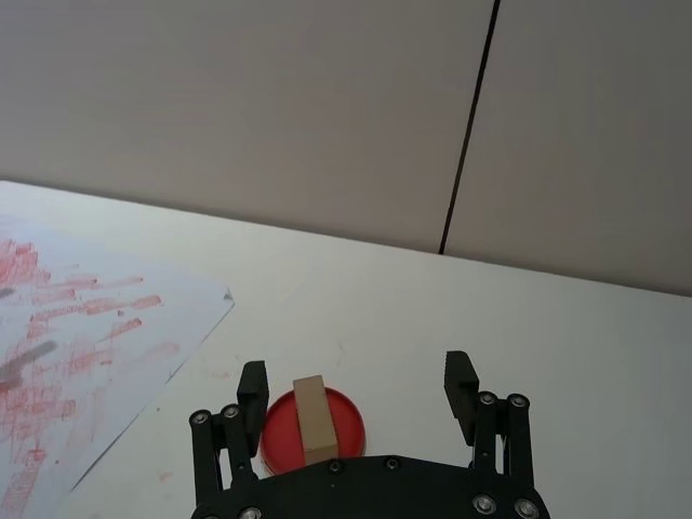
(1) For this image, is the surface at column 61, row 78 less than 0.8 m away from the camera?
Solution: Yes
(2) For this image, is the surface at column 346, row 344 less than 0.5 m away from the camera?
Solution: Yes
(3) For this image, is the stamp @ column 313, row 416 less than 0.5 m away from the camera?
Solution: Yes
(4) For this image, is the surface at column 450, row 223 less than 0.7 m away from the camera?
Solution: Yes
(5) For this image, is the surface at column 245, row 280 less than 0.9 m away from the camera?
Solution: Yes
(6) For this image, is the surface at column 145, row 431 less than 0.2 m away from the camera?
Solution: No
